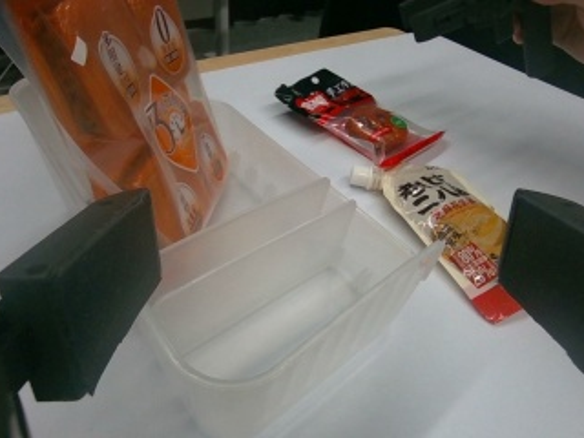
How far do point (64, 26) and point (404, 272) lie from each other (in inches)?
6.46

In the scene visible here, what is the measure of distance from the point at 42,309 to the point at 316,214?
8.09 inches

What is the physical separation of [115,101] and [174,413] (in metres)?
0.152

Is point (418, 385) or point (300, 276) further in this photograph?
point (300, 276)

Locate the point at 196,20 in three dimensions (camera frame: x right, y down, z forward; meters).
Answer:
(-0.439, -0.910, 1.816)

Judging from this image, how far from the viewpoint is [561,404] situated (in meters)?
0.220

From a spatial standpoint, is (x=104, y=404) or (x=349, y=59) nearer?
(x=104, y=404)

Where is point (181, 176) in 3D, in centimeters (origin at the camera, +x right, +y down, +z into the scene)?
(-6.4, -2.5, 23.0)

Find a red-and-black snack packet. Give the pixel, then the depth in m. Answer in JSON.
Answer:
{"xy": [365, 114], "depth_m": 0.391}

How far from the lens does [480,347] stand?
24.1cm

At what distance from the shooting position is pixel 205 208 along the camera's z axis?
256 millimetres

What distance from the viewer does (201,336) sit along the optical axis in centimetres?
21.9

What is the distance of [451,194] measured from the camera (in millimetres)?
320

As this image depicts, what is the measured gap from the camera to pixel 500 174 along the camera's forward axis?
38.2 centimetres

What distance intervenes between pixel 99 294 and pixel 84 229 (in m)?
0.013

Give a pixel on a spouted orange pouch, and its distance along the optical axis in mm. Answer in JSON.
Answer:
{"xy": [455, 227], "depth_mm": 295}

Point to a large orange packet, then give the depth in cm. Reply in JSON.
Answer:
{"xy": [128, 110], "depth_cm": 18.3}

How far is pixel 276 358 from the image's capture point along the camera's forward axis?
0.224m

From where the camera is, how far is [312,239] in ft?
0.757

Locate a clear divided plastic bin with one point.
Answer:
[283, 309]

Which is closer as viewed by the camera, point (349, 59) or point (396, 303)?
point (396, 303)
